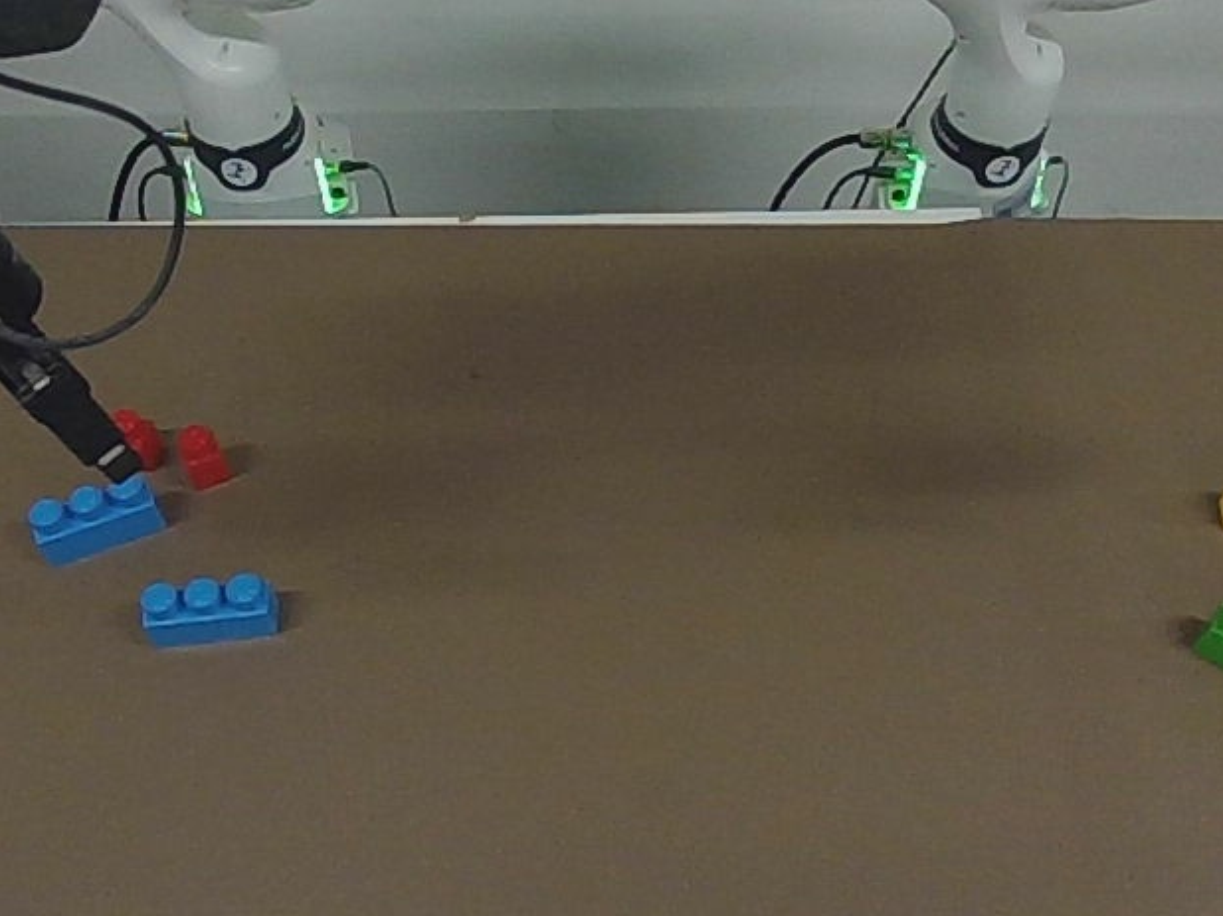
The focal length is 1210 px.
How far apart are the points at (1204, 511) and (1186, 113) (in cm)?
115.4
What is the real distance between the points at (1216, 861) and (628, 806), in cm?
42.5
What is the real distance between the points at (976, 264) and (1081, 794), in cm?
54.3
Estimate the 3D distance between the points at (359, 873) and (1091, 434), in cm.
72.5
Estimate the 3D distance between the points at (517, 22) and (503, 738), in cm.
120.1
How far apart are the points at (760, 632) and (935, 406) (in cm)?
29.0
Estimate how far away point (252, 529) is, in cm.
102.7
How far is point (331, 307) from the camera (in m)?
1.174
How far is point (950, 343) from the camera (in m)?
1.165
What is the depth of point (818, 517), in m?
1.043
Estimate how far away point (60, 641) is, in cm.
96.4
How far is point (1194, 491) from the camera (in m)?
1.062
